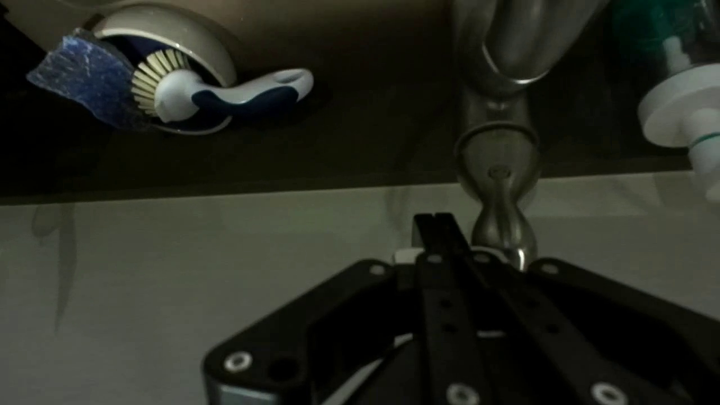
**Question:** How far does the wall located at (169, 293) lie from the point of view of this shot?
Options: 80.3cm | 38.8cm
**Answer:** 38.8cm

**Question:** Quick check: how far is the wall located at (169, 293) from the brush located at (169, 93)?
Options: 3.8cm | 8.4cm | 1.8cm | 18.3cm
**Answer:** 18.3cm

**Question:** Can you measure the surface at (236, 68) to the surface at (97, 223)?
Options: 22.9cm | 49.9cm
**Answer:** 22.9cm

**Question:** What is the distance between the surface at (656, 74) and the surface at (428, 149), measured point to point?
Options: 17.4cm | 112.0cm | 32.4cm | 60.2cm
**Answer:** 17.4cm

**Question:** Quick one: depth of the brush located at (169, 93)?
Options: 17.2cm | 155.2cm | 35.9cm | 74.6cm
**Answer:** 35.9cm

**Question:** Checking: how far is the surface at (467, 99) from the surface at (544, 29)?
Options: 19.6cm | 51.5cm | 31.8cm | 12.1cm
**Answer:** 12.1cm

